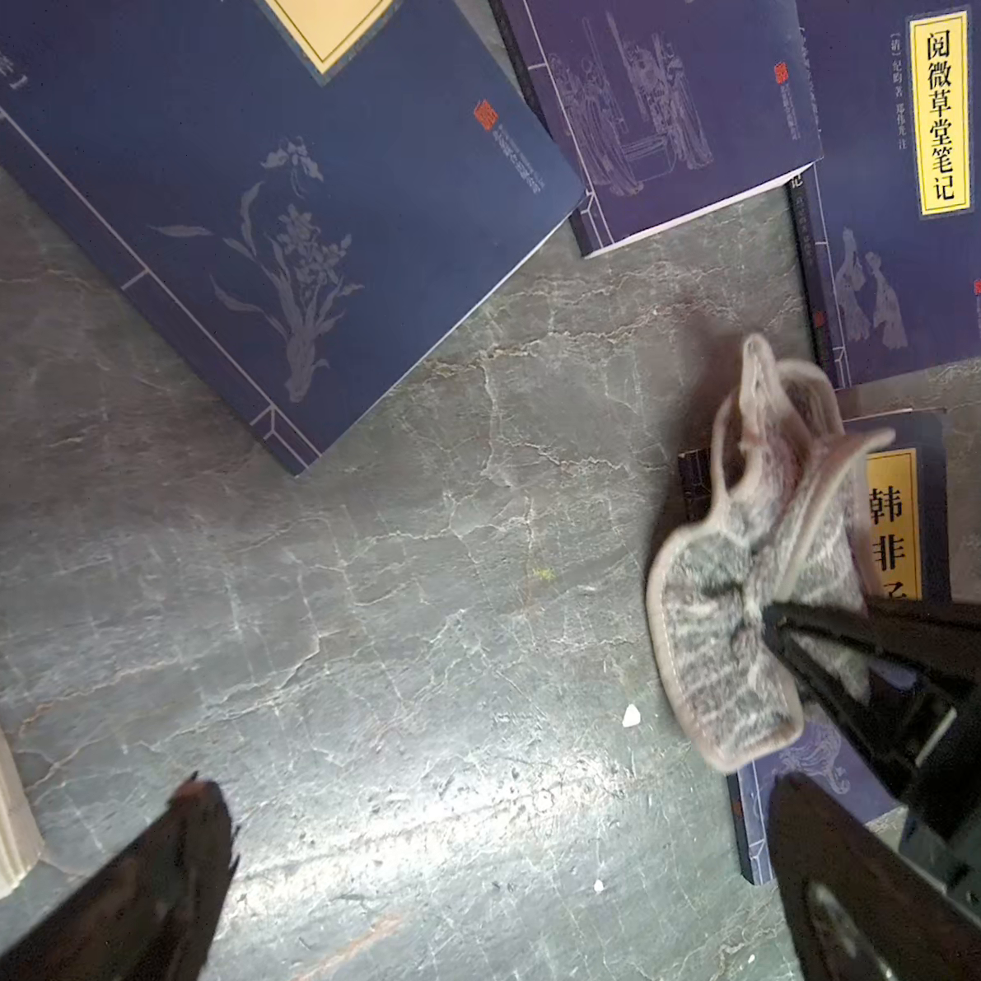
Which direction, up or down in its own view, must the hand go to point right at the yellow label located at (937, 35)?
Up.
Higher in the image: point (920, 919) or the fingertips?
The fingertips.
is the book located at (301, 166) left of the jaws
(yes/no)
Yes.
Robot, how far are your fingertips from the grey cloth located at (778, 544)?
16.6 centimetres.
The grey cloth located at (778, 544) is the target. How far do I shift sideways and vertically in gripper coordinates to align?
Right: 10.9 centimetres and down: 2.7 centimetres.
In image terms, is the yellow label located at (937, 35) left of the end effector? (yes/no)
No.
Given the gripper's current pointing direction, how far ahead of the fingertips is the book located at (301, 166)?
13.7 centimetres.
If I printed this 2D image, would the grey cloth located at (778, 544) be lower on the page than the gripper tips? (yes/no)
No.
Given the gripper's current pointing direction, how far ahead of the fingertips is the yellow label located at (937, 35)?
30.1 centimetres.
